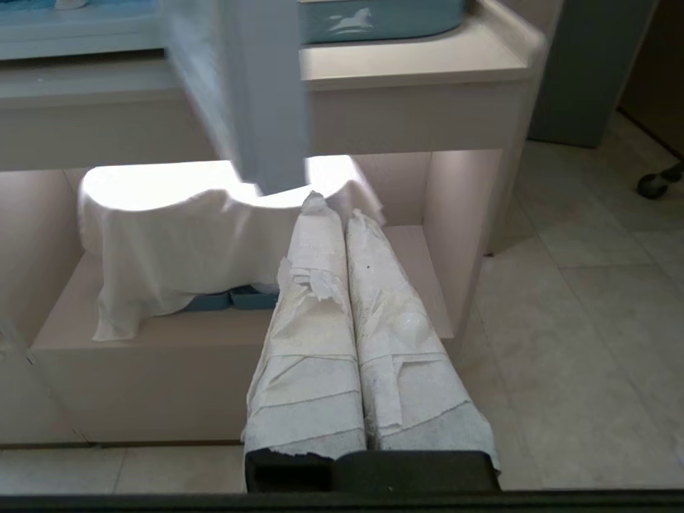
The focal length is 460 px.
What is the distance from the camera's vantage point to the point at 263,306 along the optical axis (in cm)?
91.2

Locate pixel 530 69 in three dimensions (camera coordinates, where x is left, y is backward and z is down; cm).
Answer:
(-21.1, -54.0, -21.1)

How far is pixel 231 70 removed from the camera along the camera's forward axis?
259mm

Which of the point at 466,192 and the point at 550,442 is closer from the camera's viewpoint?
the point at 466,192

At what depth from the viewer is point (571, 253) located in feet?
5.346

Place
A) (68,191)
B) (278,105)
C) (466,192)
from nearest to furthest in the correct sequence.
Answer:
(278,105) → (466,192) → (68,191)

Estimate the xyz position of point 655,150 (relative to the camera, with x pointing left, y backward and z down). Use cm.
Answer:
(-133.5, -209.2, -45.3)

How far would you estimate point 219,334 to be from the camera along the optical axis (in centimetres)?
87.4

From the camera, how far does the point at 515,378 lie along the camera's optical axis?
127.2cm

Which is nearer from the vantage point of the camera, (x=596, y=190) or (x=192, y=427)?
(x=192, y=427)

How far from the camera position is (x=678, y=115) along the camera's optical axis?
2058 millimetres

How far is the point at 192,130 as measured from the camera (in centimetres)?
56.5

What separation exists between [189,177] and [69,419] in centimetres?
64.7

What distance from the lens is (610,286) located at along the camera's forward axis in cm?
152.5

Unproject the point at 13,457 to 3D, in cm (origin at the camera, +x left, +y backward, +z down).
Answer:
(81.1, -107.1, 49.9)

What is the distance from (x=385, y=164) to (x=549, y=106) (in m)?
1.385

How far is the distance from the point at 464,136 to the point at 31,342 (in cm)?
85.5

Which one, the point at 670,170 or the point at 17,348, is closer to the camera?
the point at 17,348

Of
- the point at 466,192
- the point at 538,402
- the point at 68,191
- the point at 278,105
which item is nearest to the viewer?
the point at 278,105

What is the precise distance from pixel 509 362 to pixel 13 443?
4.227 ft

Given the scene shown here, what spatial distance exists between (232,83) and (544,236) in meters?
1.615

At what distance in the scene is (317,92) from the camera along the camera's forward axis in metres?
0.543

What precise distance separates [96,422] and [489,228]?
939mm
